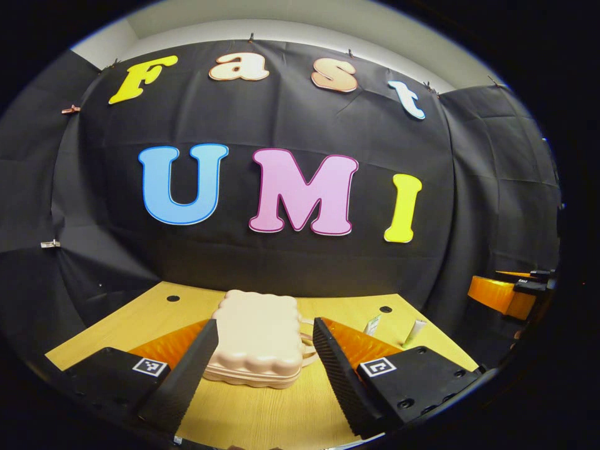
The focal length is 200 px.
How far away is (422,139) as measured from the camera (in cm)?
64.6

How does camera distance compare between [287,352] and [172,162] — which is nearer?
[287,352]

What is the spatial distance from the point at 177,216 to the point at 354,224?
1.978 feet

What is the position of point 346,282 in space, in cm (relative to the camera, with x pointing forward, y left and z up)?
(74.3, -18.9, -25.3)

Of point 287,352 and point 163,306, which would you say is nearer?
point 287,352

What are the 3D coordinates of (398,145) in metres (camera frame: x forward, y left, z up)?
(0.636, -0.383, 0.334)

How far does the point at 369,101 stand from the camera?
23.90 inches

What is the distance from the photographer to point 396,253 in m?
0.742

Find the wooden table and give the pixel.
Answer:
(254, 415)

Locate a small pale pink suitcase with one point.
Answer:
[257, 337]

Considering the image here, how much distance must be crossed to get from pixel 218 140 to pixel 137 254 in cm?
62.2

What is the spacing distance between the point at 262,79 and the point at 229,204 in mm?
532

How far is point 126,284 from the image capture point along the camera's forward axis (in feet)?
1.941

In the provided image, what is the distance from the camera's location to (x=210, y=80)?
495 mm

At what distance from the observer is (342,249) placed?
27.71 inches

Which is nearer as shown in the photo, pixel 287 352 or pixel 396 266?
pixel 287 352

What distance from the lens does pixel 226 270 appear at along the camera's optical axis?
0.678 meters

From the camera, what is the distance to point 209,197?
22.55 inches

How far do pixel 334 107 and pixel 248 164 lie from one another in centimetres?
38.9

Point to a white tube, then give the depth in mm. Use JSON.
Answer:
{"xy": [414, 333], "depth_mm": 425}
